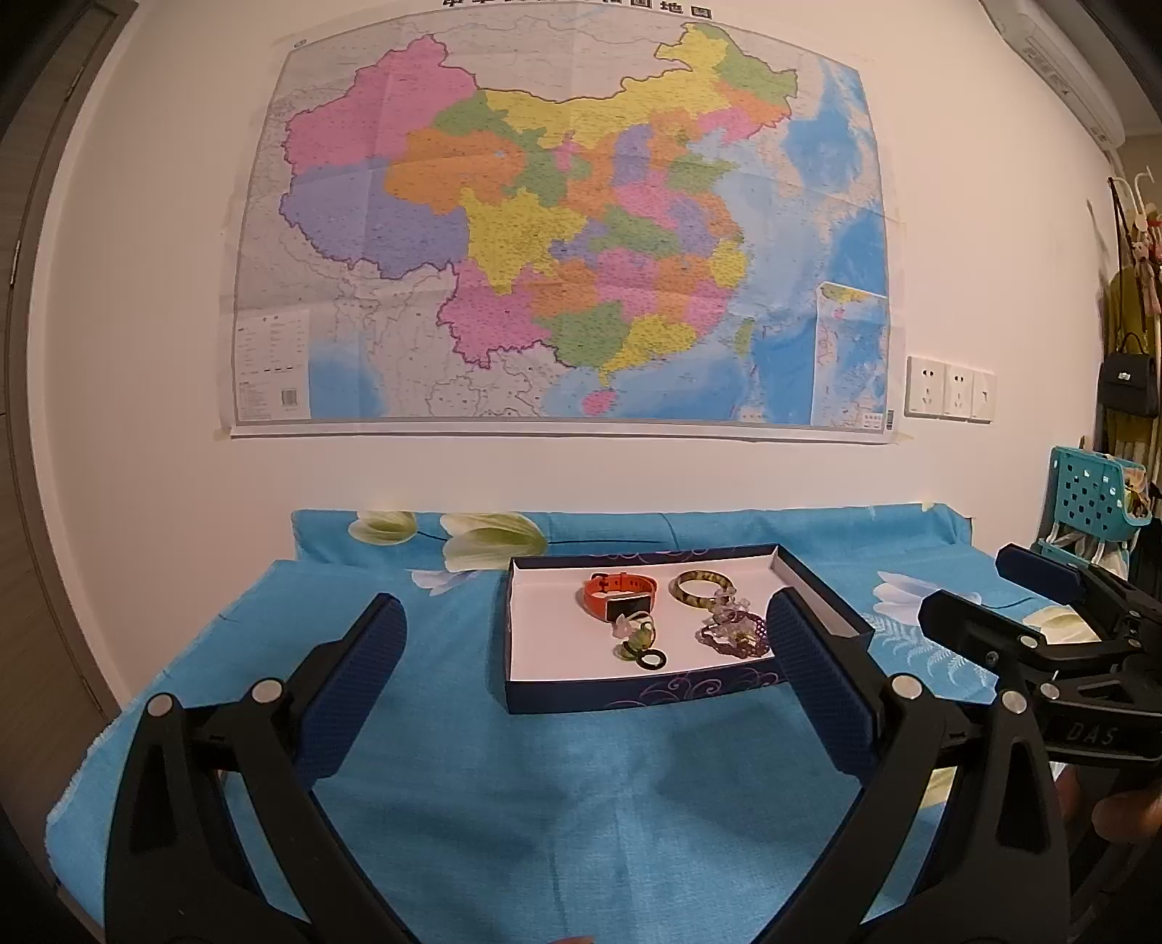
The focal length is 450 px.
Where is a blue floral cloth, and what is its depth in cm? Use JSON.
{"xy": [663, 824], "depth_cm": 18.0}
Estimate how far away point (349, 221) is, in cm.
42.3
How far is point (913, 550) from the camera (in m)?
0.503
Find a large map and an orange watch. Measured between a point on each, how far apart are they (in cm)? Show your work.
Large map: pixel (514, 211), depth ~ 43.6 cm
Orange watch: pixel (635, 597), depth ~ 37.5 cm
Difference in the image plane ~ 41.6 cm
Depth difference = 43.6 - 37.5 = 6.1 cm
Distance = sqrt(difference in the image plane**2 + depth difference**2) = sqrt(41.6**2 + 6.1**2) = 42.0 cm
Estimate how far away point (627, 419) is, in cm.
50.4
